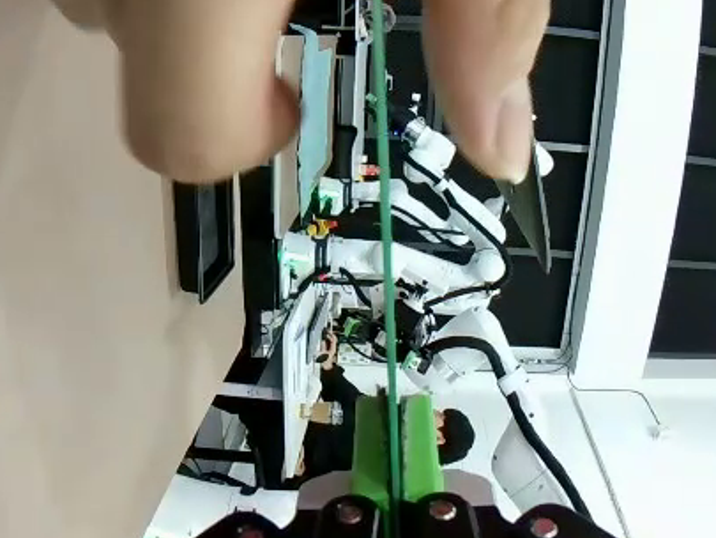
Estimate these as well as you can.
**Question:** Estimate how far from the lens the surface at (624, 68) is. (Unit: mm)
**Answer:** Looks like 4135mm.

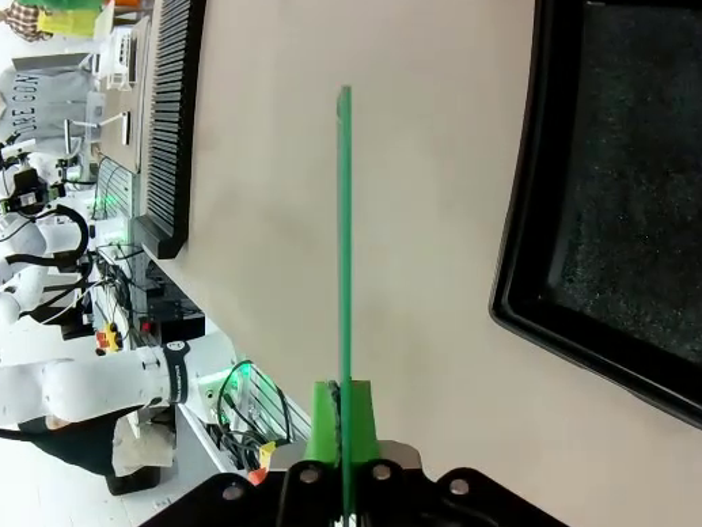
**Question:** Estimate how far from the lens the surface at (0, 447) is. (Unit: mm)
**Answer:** Looks like 2985mm.

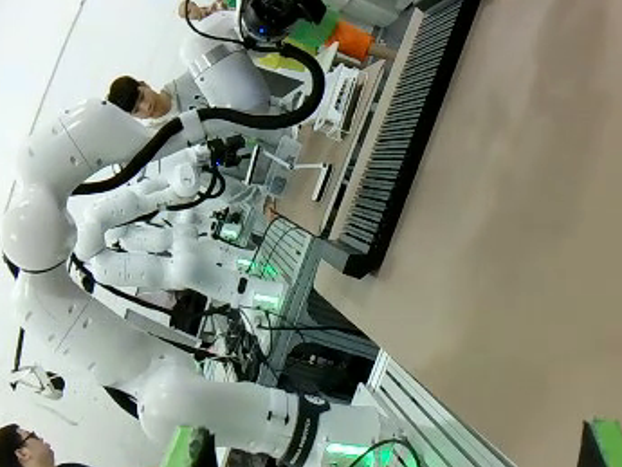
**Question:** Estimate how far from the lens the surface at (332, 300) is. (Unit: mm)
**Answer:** Looks like 1066mm.

